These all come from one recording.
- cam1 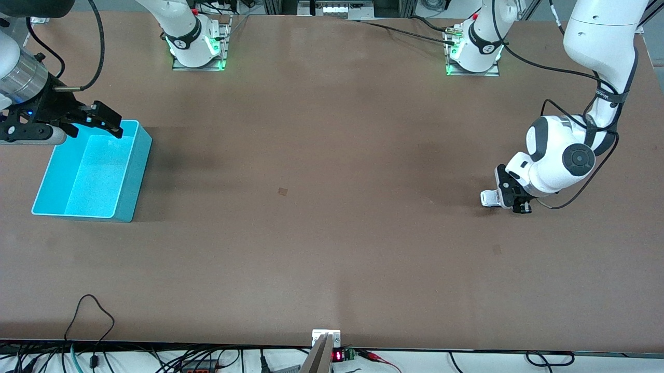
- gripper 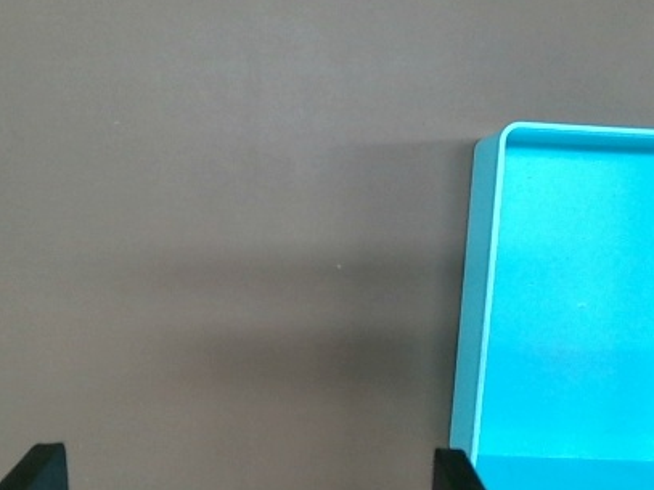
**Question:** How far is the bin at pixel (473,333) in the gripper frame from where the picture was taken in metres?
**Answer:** 0.535 m.

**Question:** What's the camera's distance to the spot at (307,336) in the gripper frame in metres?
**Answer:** 0.584 m.

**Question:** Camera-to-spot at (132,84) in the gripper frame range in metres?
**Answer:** 0.543 m.

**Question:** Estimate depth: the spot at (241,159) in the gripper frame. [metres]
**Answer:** 0.557 m.

